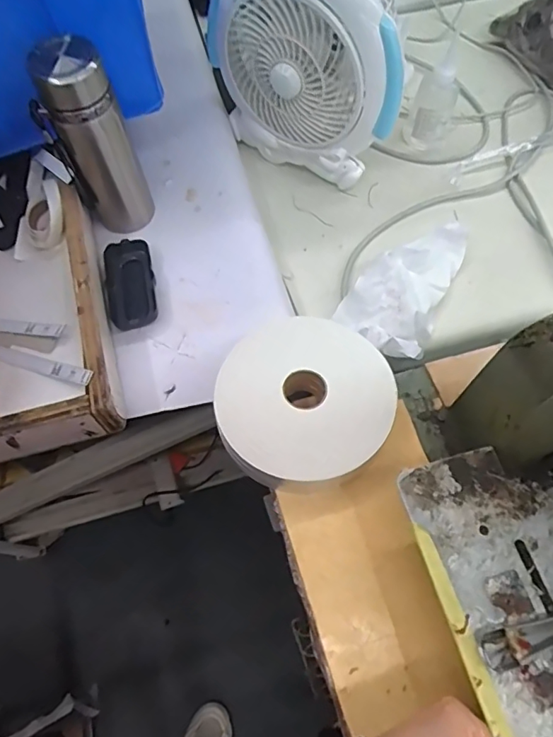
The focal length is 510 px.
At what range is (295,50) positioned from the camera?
22.58 inches

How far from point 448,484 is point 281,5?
0.515 metres

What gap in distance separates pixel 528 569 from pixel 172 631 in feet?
3.336

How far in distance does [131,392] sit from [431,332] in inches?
14.21

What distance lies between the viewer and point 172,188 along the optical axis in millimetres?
652

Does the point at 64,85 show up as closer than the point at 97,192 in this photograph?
Yes

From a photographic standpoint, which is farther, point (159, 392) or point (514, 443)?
point (159, 392)

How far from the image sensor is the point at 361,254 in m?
0.679

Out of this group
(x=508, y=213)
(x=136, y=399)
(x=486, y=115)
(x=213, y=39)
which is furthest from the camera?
(x=486, y=115)

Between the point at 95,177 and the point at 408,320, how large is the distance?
15.27 inches

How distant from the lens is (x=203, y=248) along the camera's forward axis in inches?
24.06

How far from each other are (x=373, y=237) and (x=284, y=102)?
0.204 metres

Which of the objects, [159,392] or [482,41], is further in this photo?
[482,41]

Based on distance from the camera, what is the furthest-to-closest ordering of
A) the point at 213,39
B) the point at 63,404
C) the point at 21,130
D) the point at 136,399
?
1. the point at 213,39
2. the point at 21,130
3. the point at 136,399
4. the point at 63,404

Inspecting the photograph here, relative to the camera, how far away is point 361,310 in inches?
23.87

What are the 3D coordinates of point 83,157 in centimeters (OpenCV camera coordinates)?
(-20.1, -22.1, 53.5)

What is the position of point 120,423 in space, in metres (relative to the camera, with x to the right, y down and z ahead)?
(-0.148, 0.052, 0.484)

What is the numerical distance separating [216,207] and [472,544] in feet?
1.558

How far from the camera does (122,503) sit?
1035 mm

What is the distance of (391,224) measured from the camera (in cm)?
70.8

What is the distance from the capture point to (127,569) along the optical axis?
1244 millimetres

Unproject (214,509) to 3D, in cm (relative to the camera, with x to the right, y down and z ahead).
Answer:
(-15.4, 35.2, 127.7)

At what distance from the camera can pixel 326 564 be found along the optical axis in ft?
1.490
